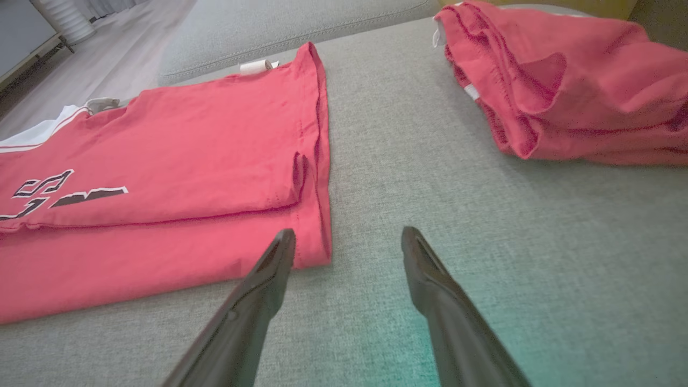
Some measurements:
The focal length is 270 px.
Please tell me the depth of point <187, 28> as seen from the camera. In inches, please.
20.1 in
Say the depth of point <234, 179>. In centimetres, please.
16.2 cm
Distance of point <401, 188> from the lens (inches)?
6.1 in
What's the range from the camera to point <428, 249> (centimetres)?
9.3 cm
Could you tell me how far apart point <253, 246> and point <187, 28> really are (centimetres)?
59.8 cm
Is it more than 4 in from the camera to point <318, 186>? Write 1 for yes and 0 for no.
1
